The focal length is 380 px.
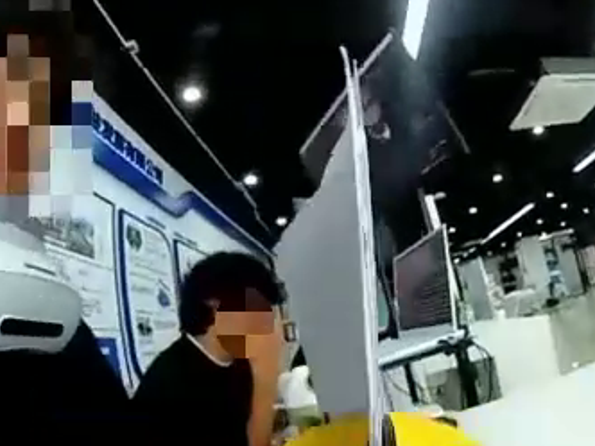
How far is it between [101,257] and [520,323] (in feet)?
7.793

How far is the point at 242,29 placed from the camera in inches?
89.49

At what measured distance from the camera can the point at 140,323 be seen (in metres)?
2.128

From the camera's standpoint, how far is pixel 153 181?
2.736 meters

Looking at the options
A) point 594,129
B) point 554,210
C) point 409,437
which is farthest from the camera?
point 554,210

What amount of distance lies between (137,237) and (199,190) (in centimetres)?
146.0

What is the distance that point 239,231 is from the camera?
4820 millimetres

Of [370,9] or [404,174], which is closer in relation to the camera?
[404,174]

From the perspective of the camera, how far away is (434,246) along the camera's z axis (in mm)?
842

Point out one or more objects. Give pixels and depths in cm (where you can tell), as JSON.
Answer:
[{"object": "monitor", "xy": [423, 280], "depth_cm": 89.7}, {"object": "papers", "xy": [339, 283]}]

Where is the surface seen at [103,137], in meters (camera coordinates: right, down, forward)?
(-1.247, -0.539, 2.116)

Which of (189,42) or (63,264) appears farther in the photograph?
(189,42)

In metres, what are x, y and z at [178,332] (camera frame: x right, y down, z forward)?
(-0.890, 0.764, 2.572)

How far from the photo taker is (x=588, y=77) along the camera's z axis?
234.1cm

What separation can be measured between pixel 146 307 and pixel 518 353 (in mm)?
2262

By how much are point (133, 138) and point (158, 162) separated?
1.347 feet

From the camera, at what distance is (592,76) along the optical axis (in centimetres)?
231.4

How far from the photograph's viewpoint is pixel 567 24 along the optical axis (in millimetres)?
2117
